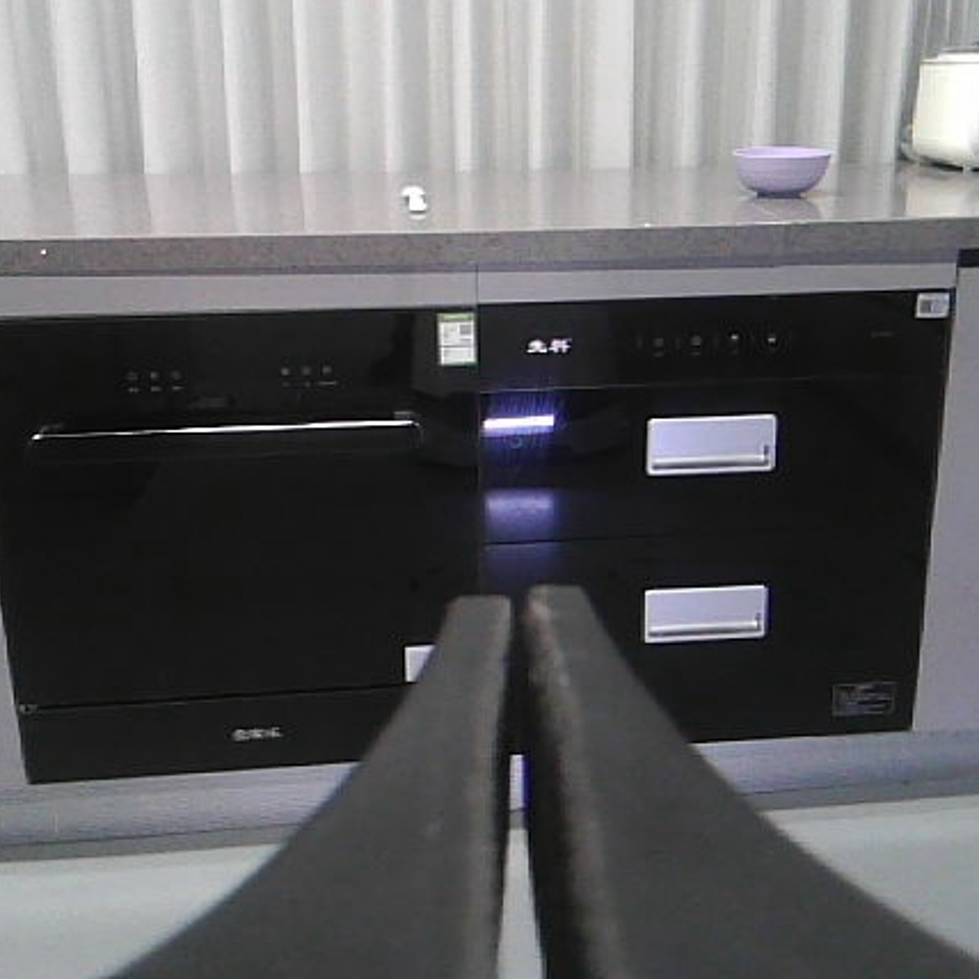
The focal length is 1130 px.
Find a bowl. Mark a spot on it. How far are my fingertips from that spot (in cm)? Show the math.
Where the fingertips would meet: pixel (512, 664), depth ~ 12.0 cm
Bowl: pixel (771, 168), depth ~ 149.9 cm
Forward = object depth - fingertip depth = 149.9 - 12.0 = 137.9 cm
Right of the fingertips ~ 34.6 cm
Down from the fingertips ~ -31.2 cm
Distance = sqrt(forward**2 + right**2 + down**2) = sqrt(137.9**2 + 34.6**2 + (-31.2)**2) = 145.6 cm
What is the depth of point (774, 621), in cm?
149.8
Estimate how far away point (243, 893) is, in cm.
6.6
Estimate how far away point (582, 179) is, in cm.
175.6
